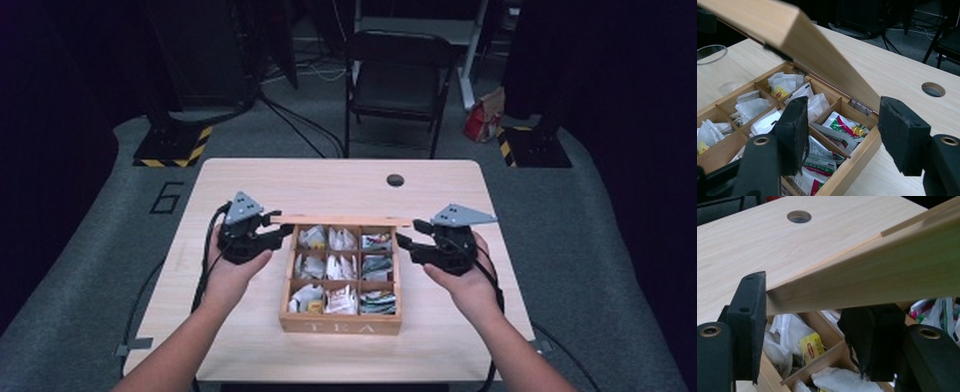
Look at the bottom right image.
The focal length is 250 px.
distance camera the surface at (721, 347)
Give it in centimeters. 6.2 centimeters from the camera.
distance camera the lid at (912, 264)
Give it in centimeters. 4.9 centimeters from the camera.
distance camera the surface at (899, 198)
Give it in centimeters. 58.4 centimeters from the camera.
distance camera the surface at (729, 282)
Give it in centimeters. 35.2 centimeters from the camera.
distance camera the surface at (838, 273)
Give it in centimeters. 6.7 centimeters from the camera.
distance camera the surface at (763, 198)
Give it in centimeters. 163.1 centimeters from the camera.
